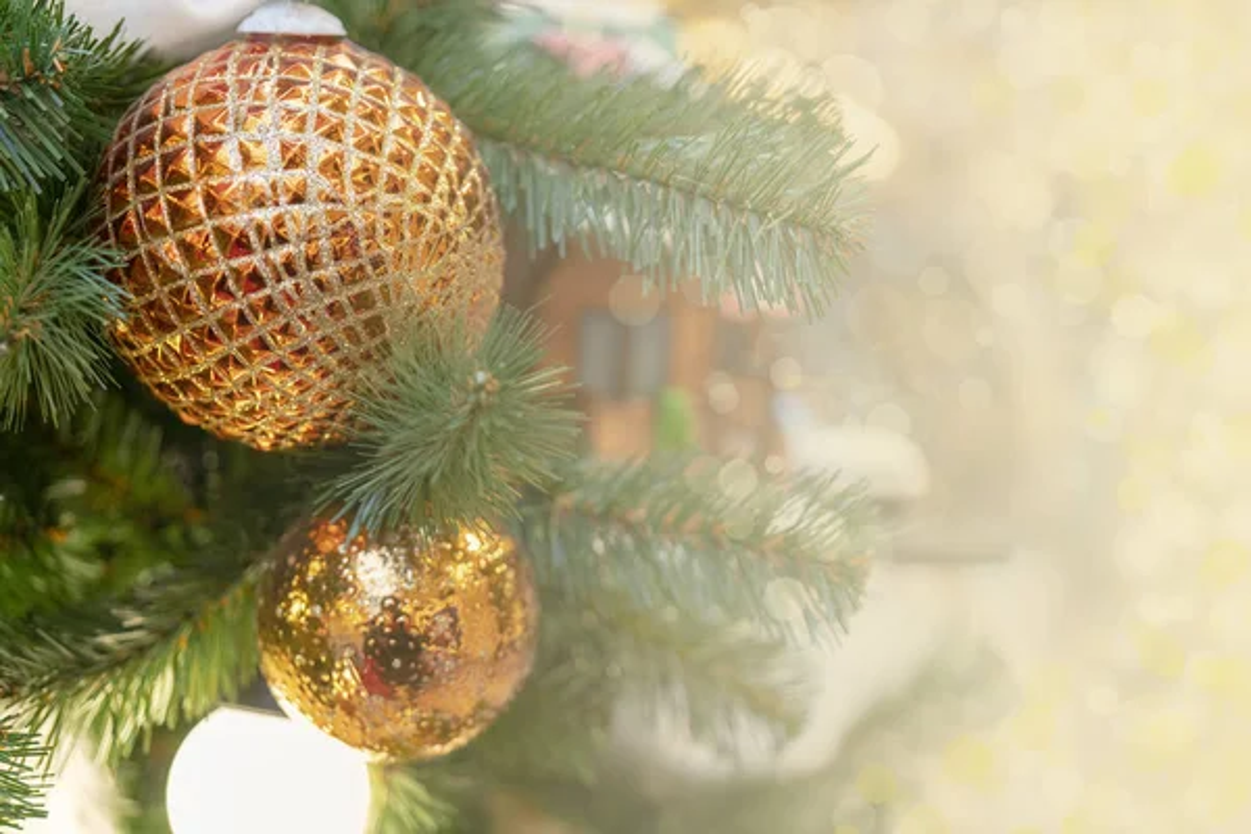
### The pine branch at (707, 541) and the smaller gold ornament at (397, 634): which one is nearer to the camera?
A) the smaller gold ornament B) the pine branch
A

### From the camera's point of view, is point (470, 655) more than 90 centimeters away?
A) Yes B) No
B

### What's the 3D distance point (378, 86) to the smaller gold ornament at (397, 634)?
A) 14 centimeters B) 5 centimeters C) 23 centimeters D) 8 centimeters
A

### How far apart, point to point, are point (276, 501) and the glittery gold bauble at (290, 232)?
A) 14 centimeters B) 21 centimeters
A

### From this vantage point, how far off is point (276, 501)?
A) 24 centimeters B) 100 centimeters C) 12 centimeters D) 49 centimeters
D

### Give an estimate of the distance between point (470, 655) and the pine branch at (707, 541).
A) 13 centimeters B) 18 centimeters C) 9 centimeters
C

